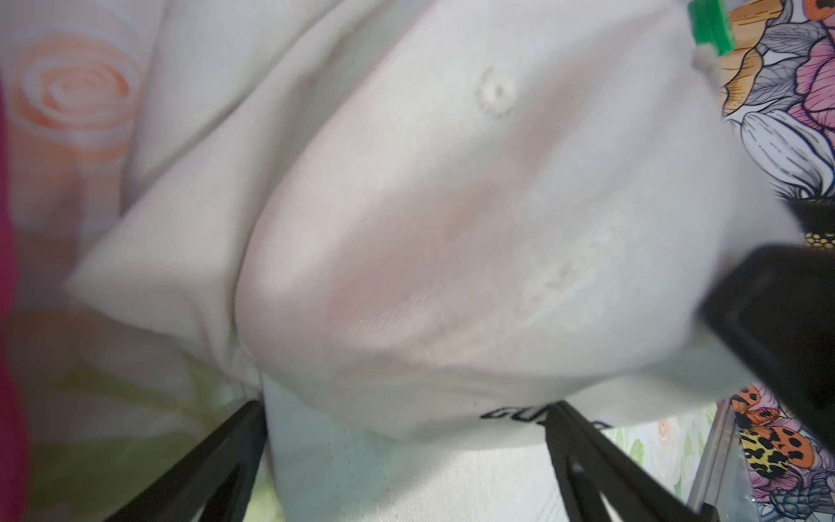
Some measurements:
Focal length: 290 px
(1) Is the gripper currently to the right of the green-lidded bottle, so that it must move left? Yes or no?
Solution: no
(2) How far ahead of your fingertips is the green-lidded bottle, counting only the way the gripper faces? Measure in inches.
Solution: 6.5 inches
